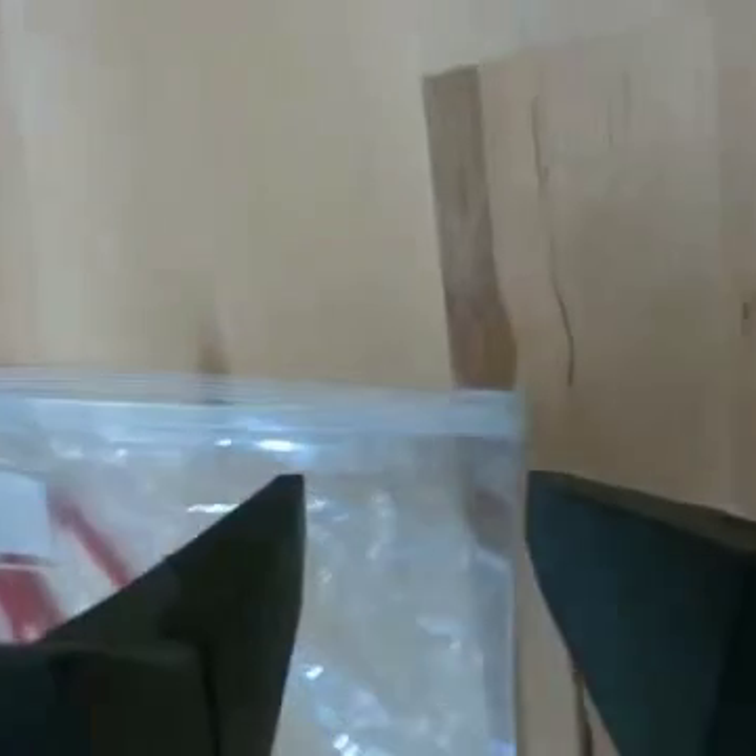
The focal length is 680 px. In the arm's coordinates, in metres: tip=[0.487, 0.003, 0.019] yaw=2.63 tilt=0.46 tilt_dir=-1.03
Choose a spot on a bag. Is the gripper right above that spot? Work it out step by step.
Bag: at (80, 465)
Going straight down, the gripper lands at: (443, 473)
Error right in the image ≈ -0.085 m
Error up in the image ≈ -0.008 m
Image right, in the arm's axes = (cos(yaw), sin(yaw)) = (cos(2.63), sin(2.63)) = (-0.872, 0.490)
Image up, in the arm's axes = (-sin(yaw), cos(yaw)) = (-0.490, -0.872)
Move = error right × image right + error up × image up = -0.085 × (-0.872, 0.490) + (-0.008) × (-0.490, -0.872) = (0.078, -0.035) m
Goal = tip + move = (0.487, 0.003) + (0.078, -0.035) = (0.565, -0.032) m
Distance to move = √(0.078² + (-0.035)²) = 0.085 m
Lined up (within 0.02 m)? 0.085 ≥ 0.02, so no
